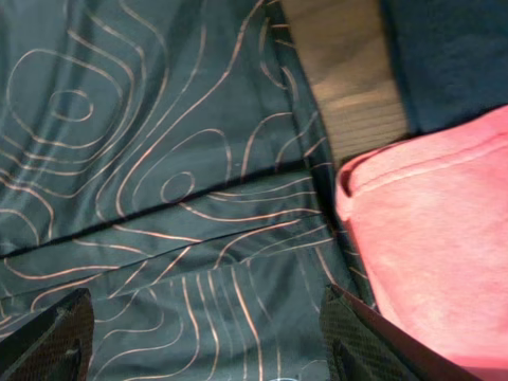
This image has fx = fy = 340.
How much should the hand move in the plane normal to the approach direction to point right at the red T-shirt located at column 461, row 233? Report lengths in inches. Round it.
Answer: Right 5 in; down 1 in.
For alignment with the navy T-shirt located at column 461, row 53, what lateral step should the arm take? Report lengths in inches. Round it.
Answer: Right 5 in.
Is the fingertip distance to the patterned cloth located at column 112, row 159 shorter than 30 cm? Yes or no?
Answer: Yes.
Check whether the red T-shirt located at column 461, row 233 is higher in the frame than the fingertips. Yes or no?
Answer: Yes.
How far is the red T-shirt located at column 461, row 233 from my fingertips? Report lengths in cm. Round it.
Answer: About 16 cm.
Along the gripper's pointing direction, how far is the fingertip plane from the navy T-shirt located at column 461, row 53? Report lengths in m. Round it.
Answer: About 0.11 m.
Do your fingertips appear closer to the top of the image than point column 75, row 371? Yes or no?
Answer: Yes.
